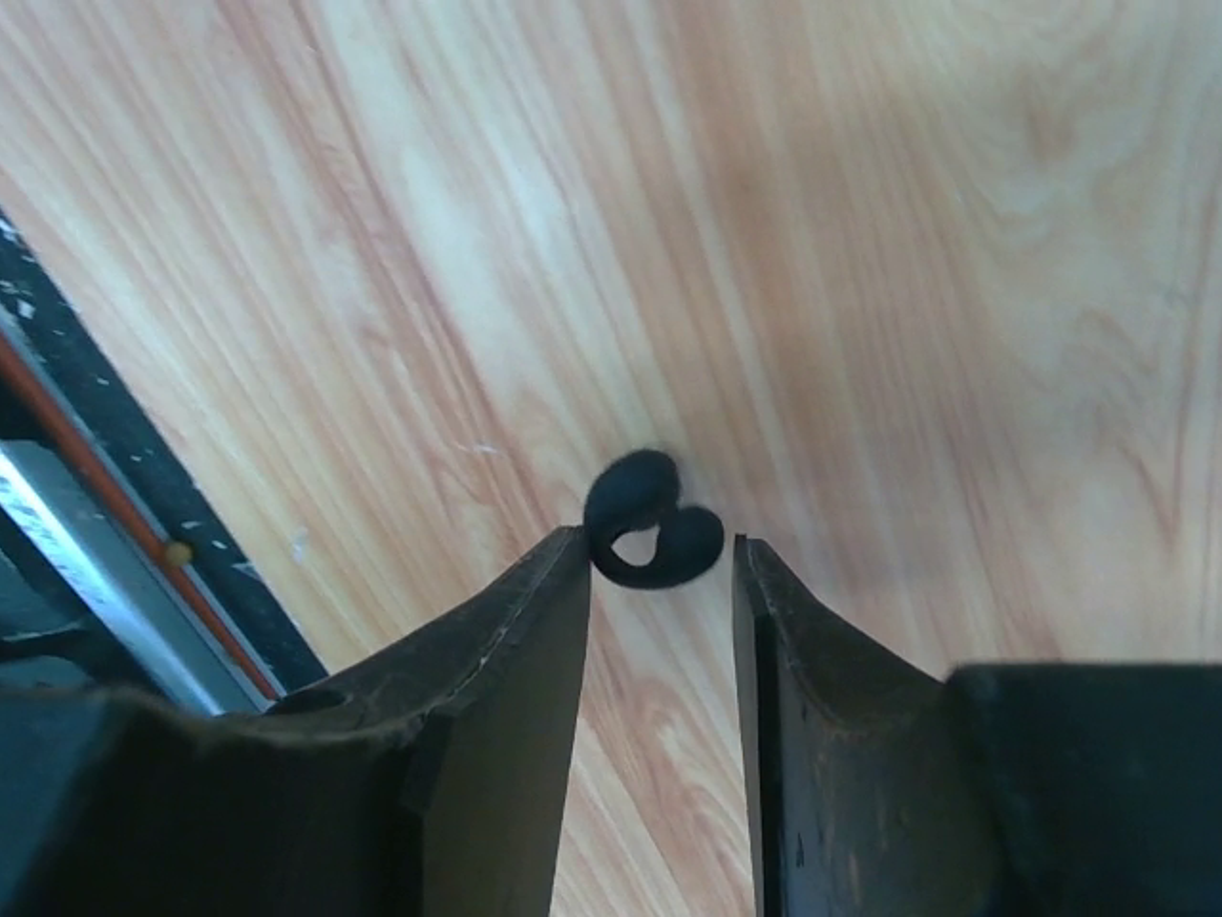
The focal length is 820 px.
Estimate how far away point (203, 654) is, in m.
0.21
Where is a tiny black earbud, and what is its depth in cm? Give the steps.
Pixel: (634, 495)
Opposite edges: (603, 472), (686, 580)
Size in the image = sqrt((686 - 603)^2 + (580 - 472)^2) = 136 px
Actual size: about 2.7 cm
Depth = focal length * actual size / size in the image = 820 * 2.7 / 136 = 16.3 cm
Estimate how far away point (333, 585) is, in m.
0.18
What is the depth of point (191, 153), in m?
0.13
